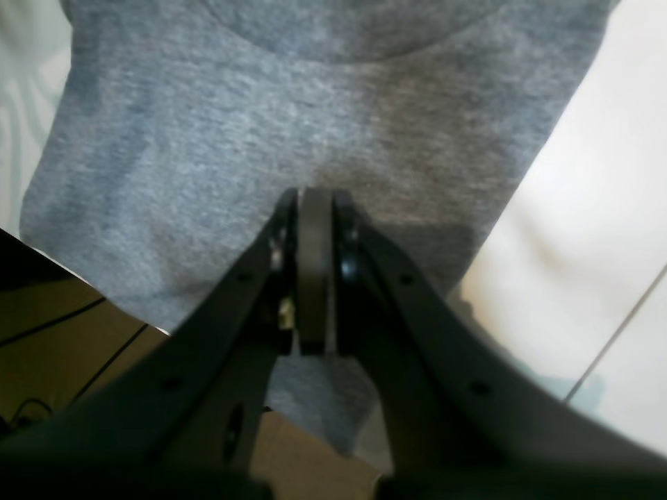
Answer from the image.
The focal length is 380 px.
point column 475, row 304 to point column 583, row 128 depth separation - 0.029m
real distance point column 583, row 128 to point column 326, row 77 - 0.106m
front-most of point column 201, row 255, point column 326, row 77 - point column 326, row 77
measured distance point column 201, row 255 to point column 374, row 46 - 0.137m
